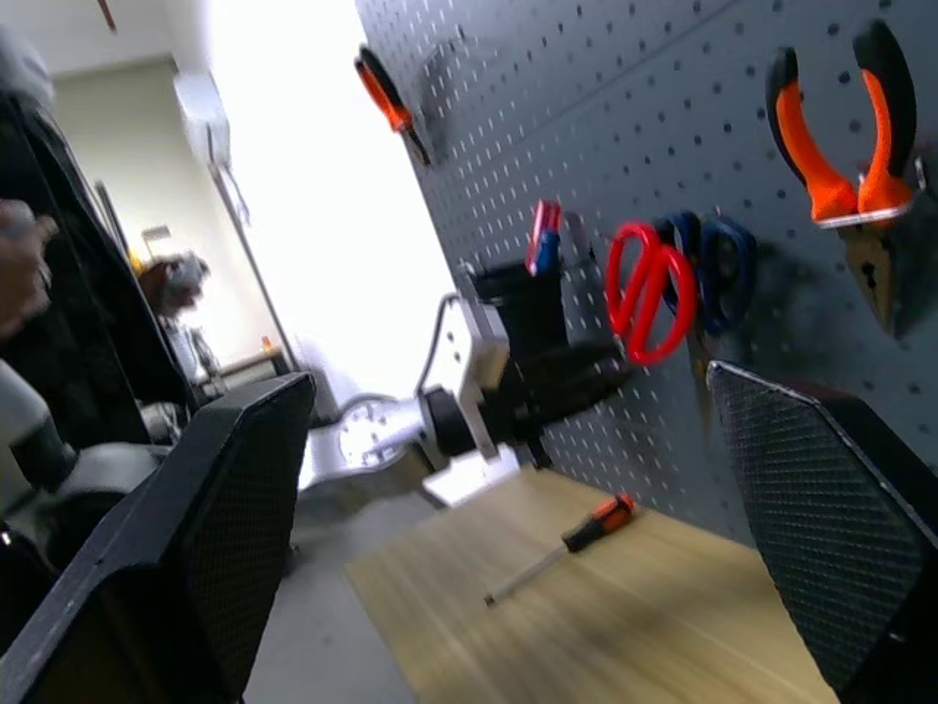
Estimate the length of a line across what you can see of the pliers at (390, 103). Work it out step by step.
Real size ≈ 15.3 cm
Endpoints: (359, 53), (428, 163)
Apparent size = √((428 − 359)² + (163 − 53)²) = 130 px
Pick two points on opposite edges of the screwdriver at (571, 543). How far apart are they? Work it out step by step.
Real size ≈ 17.9 cm
Endpoints: (486, 604), (632, 501)
Apparent size = √((632 − 486)² + (604 − 501)²) = 179 px
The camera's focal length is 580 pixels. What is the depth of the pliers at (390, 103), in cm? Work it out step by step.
Depth = focal length × real size / apparent size = 580 × 15.3 / 130 = 68.3 cm
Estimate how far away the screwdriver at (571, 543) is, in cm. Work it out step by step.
Depth = focal length × real size / apparent size = 580 × 17.9 / 179 = 58.0 cm
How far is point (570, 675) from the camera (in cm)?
42.2
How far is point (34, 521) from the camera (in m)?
0.356
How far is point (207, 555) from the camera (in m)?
0.063
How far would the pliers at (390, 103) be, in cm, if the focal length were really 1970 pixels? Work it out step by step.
Depth = focal length × real size / apparent size = 1970 × 15.3 / 130 = 231.9 cm
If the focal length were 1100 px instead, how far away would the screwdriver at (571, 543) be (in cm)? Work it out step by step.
Depth = focal length × real size / apparent size = 1100 × 17.9 / 179 = 110.0 cm
